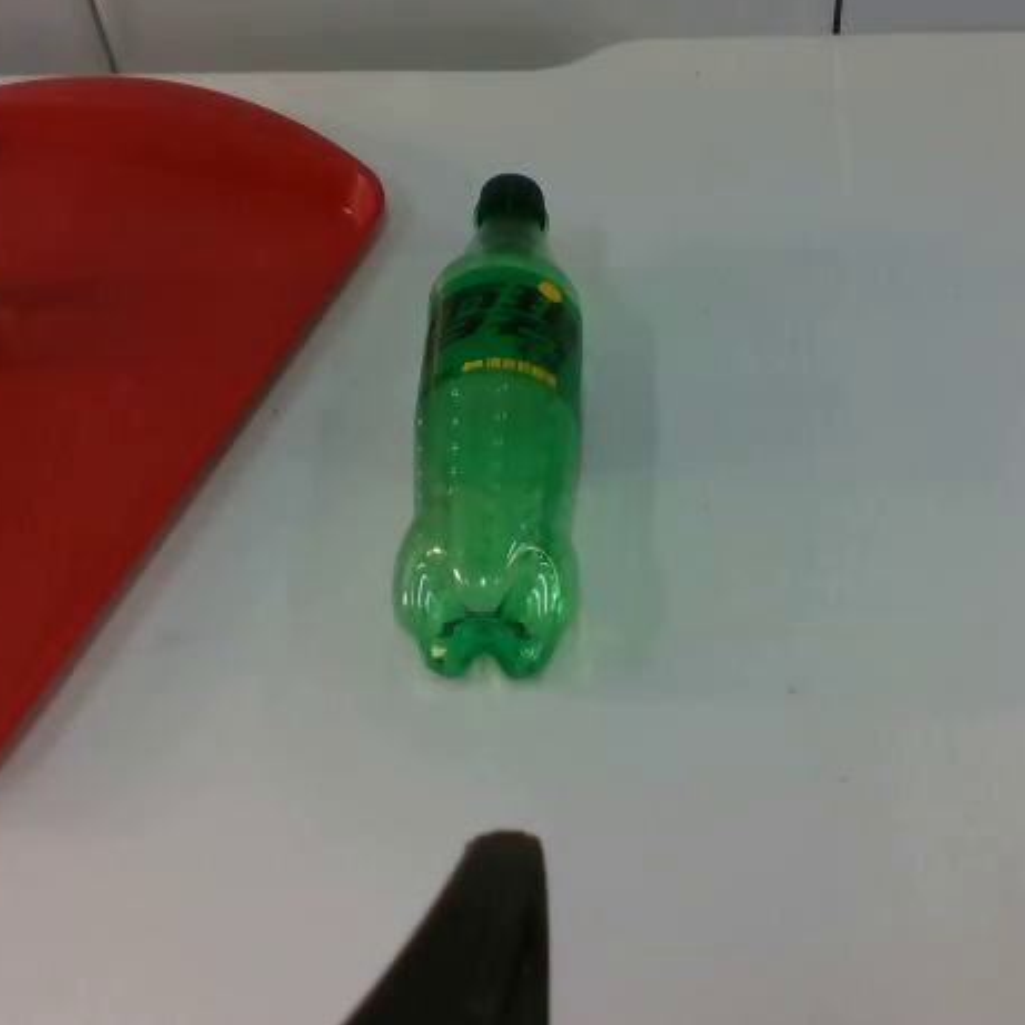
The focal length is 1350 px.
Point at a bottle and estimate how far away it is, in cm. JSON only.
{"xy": [485, 572], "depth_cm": 44.1}
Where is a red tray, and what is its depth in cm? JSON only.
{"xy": [158, 232], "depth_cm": 63.4}
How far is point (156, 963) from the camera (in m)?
0.408
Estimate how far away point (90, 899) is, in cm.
42.3
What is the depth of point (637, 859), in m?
0.424
